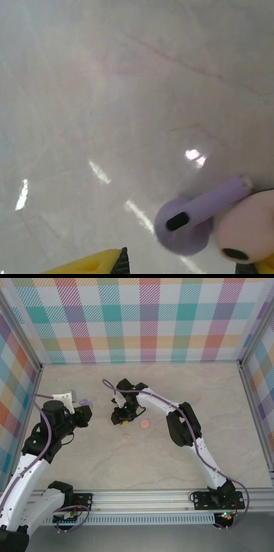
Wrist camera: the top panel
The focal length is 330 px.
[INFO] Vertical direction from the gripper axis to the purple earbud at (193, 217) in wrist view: up
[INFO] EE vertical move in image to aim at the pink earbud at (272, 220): up
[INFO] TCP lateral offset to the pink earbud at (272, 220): 22 millimetres to the right
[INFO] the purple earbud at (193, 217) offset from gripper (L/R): 3 millimetres to the right
